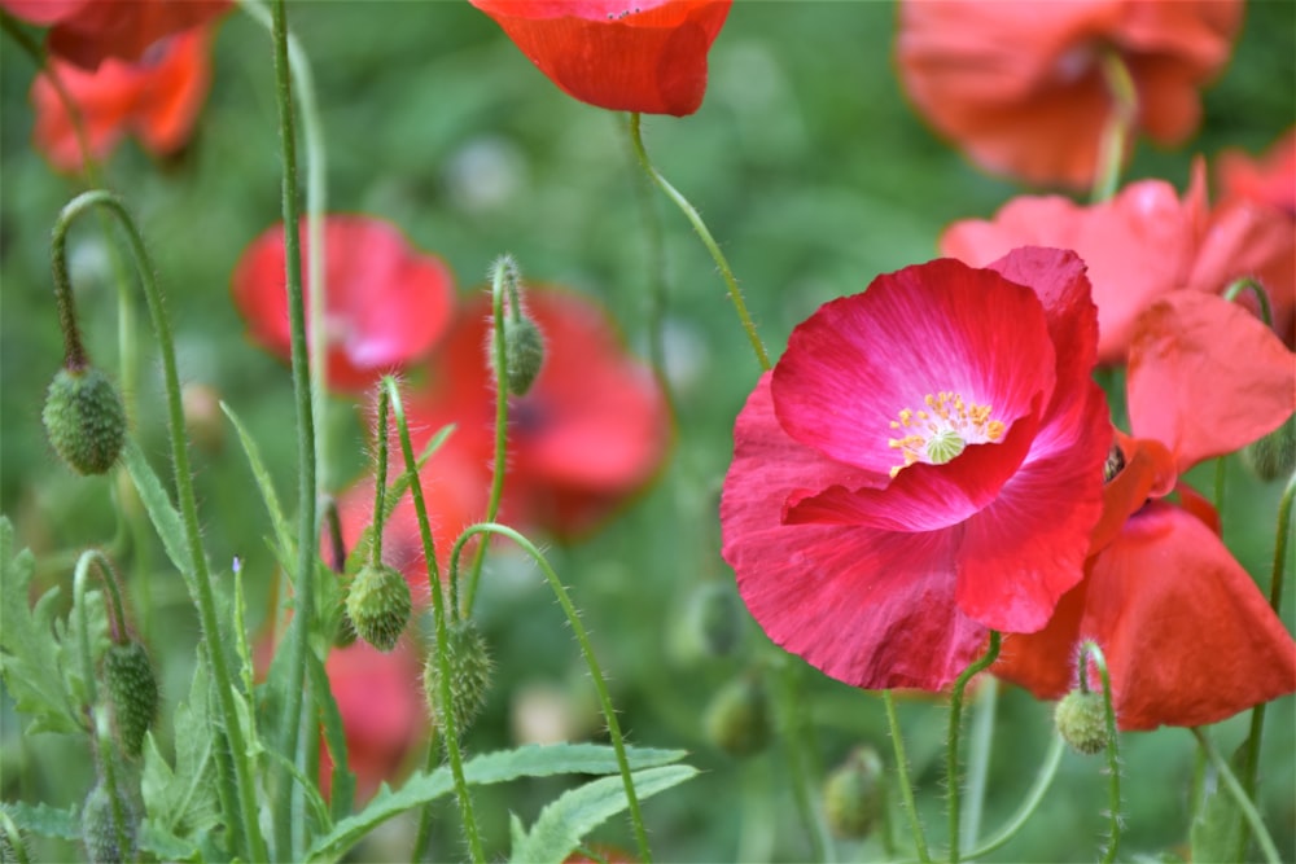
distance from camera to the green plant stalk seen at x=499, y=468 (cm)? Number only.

50.6

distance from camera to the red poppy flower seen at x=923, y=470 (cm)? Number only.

43.9

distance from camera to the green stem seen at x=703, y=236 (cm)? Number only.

48.4

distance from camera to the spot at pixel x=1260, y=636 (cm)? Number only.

47.1

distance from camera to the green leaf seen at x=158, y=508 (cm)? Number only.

48.8

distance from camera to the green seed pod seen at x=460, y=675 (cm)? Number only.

47.8

